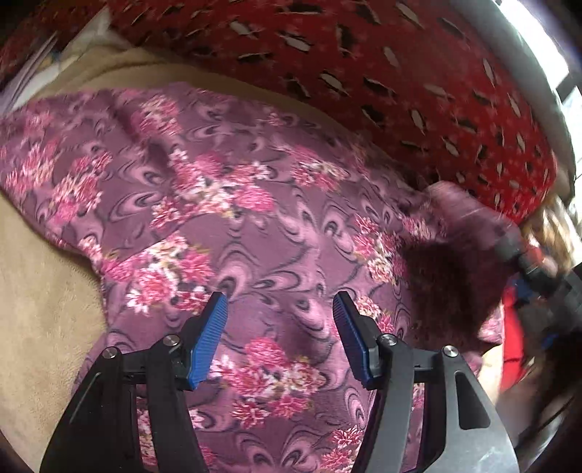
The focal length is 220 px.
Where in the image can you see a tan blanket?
[40,309]

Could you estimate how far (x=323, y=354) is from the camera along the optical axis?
11.4cm

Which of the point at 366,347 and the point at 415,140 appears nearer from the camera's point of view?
the point at 366,347

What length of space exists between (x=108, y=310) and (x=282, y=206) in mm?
122

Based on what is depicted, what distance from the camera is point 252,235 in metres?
0.128

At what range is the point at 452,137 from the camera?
27.4 centimetres

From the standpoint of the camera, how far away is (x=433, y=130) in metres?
0.280

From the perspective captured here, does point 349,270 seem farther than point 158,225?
Yes

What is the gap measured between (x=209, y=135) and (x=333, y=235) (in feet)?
0.381

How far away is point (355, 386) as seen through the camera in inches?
4.40

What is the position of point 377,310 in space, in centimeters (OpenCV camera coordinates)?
(6.8, 5.1, 14.6)

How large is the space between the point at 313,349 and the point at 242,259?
0.064 meters

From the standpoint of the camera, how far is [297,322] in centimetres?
11.6

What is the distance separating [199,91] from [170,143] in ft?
0.270

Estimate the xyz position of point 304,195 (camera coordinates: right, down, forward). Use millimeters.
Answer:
(15, -31, 157)

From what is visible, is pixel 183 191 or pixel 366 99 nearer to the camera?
pixel 183 191

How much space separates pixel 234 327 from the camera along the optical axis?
0.340ft

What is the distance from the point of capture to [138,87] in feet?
0.549

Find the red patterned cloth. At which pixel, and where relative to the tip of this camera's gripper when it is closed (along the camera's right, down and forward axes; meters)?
(382, 73), offset (0.142, -0.272, 0.102)
